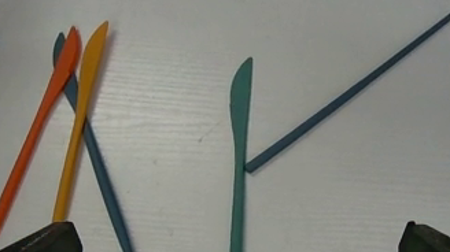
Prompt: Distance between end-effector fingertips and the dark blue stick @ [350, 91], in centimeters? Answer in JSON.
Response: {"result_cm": 25.4}

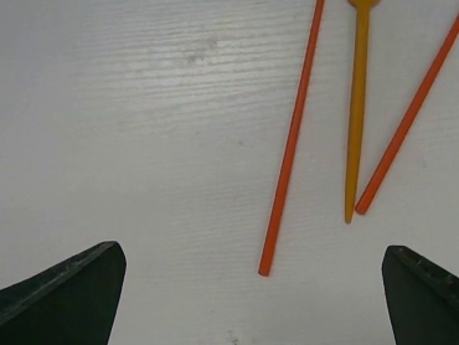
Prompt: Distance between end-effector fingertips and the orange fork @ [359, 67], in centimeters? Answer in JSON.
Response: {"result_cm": 17.9}

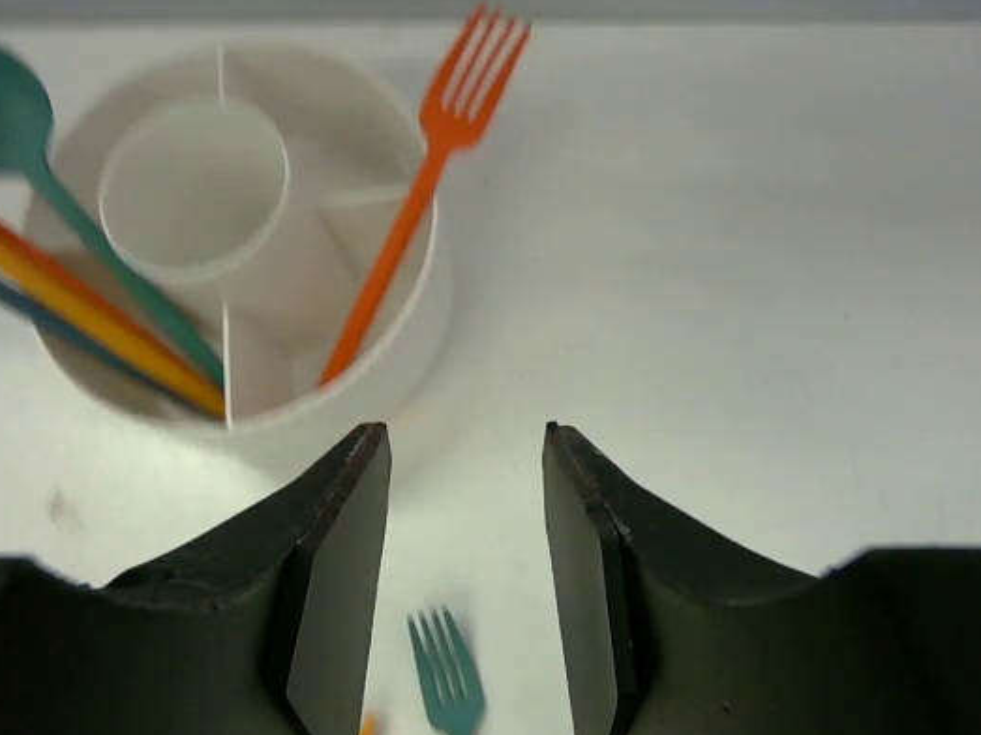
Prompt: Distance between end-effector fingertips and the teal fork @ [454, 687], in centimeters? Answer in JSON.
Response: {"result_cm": 18.1}

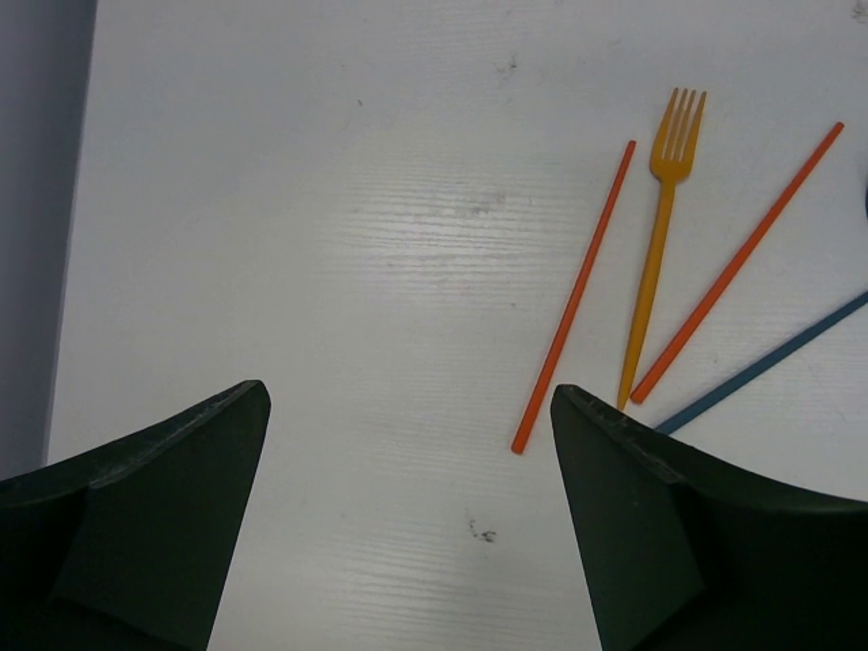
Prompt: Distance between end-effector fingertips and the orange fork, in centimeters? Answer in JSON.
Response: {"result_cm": 20.7}

